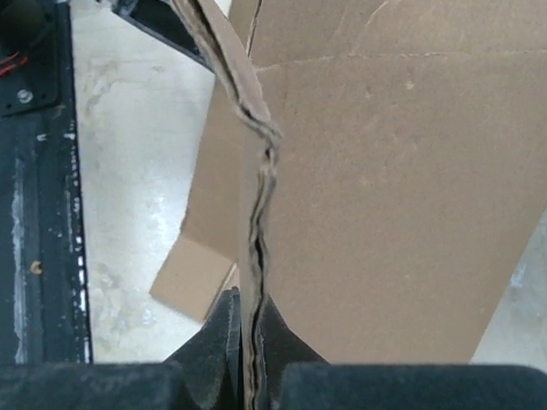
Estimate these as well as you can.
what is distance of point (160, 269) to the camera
43.5 cm

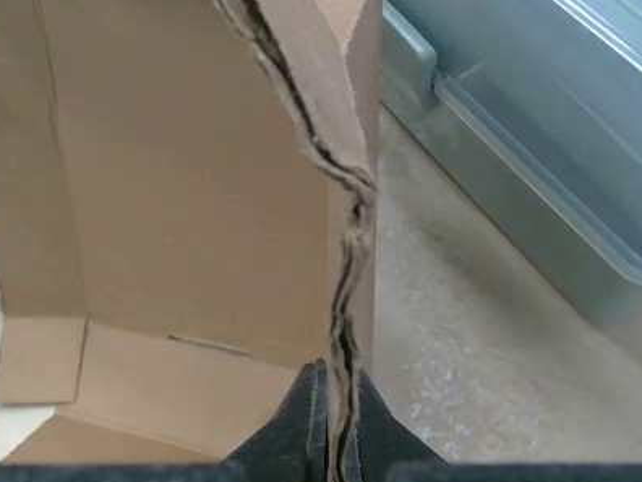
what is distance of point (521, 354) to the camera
44.3 cm

